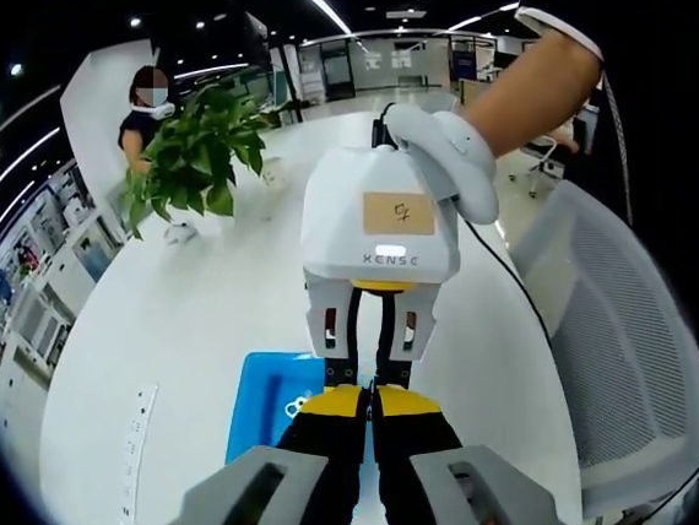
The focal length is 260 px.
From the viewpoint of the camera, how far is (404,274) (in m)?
0.091

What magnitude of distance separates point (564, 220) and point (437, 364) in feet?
0.912

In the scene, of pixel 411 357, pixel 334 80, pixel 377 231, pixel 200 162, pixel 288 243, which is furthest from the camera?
pixel 334 80

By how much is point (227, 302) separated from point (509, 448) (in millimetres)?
460

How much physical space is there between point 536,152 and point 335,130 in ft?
5.136

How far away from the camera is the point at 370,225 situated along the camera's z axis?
0.091 m

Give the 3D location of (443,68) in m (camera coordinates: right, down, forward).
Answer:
(2.030, -4.475, 4.391)

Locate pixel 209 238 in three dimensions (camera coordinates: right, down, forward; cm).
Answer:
(-35.7, -6.2, 58.7)

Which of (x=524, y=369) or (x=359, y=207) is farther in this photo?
(x=524, y=369)

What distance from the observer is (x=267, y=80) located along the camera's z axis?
14.723ft

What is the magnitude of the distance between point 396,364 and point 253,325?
27.2cm

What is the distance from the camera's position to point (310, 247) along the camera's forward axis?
0.098 m

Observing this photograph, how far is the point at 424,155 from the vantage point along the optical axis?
9.9 centimetres

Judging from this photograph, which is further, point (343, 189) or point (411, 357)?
point (411, 357)

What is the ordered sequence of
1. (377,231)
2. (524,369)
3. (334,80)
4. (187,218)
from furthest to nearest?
(334,80) > (187,218) > (524,369) > (377,231)

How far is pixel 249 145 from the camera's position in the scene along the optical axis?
0.461 meters

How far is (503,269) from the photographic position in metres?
0.356

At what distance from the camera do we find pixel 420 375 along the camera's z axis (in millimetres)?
268

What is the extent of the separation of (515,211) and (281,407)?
195.0 cm

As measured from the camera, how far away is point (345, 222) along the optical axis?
93 mm

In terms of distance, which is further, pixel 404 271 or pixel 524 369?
pixel 524 369

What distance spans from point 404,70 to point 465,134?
6.428m

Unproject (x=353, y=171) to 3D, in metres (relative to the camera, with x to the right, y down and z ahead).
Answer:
(0.001, -0.036, 0.098)
